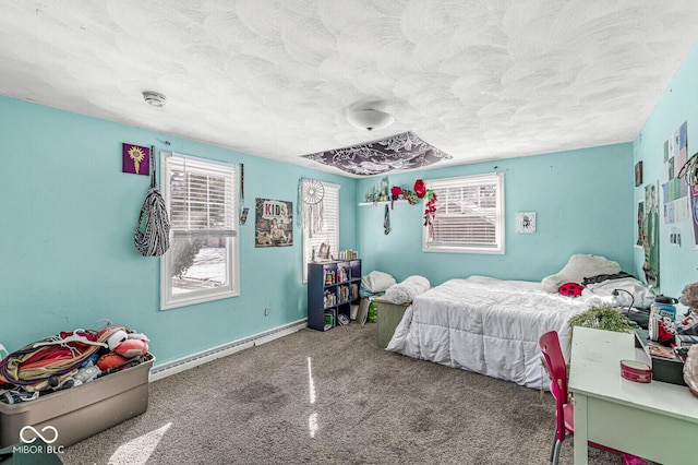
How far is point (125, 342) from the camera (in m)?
2.475
